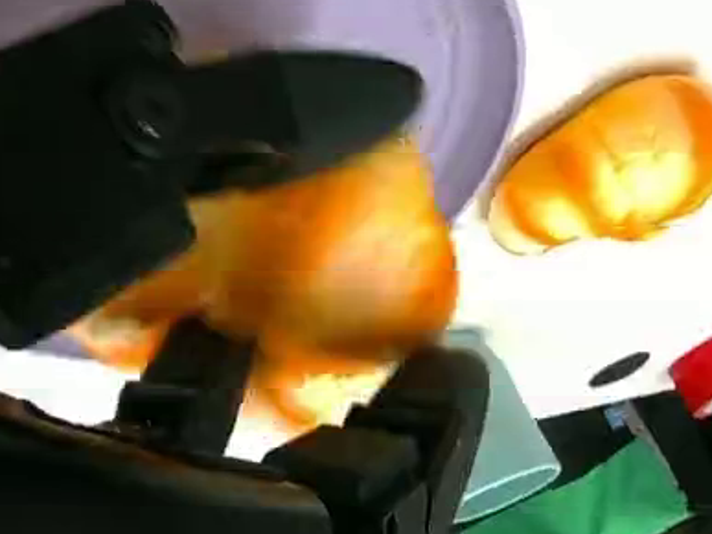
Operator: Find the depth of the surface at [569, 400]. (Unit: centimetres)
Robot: About 64.8 cm.
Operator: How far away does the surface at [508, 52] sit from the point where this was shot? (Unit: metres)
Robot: Somewhere near 0.226 m.
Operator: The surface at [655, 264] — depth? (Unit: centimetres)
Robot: The surface at [655, 264] sits about 45.5 cm away.
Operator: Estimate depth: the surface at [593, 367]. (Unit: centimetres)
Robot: Roughly 58.7 cm from the viewpoint.
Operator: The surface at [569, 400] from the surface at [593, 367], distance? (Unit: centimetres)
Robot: approx 7.2 cm
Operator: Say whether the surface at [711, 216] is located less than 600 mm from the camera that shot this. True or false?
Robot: True.
